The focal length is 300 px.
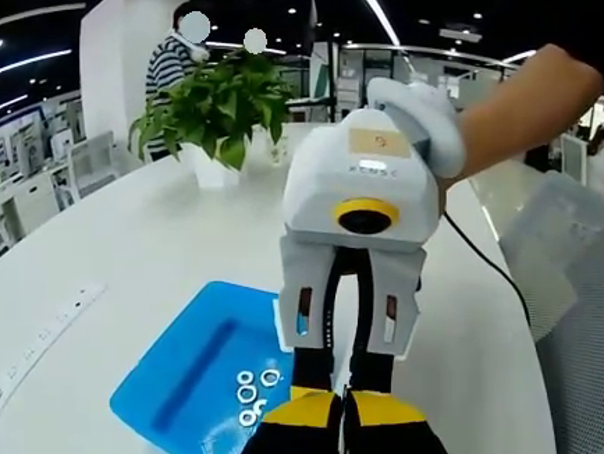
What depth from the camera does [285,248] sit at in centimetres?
16.6

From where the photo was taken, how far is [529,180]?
3293 millimetres

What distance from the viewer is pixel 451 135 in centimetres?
11.6

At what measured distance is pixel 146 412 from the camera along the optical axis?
7.28 inches

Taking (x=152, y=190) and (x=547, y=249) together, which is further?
(x=152, y=190)

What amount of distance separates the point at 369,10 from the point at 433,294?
5266 millimetres

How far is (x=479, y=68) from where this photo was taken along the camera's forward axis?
448.7cm

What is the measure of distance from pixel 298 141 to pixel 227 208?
0.701 metres

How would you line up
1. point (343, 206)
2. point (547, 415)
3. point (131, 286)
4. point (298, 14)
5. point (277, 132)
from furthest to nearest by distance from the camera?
point (298, 14) → point (277, 132) → point (131, 286) → point (547, 415) → point (343, 206)

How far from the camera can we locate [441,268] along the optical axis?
1.212ft

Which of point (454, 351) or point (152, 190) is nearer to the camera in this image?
point (454, 351)

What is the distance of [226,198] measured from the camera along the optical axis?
25.29 inches

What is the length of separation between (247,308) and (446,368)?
0.202 meters

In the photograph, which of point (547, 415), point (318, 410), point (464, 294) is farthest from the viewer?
point (464, 294)

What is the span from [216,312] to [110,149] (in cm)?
256.9

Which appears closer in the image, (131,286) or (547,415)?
(547,415)

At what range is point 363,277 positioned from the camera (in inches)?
6.77

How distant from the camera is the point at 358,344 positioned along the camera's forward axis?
6.00 inches

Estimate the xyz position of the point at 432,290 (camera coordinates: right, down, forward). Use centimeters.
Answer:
(15.9, 7.6, 33.1)

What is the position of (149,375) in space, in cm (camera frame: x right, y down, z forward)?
(-13.2, 11.7, 19.9)

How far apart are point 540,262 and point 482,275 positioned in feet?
0.341

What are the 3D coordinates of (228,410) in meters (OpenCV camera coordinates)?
(-0.067, 0.150, 0.207)

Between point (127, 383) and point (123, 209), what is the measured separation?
60.9 centimetres
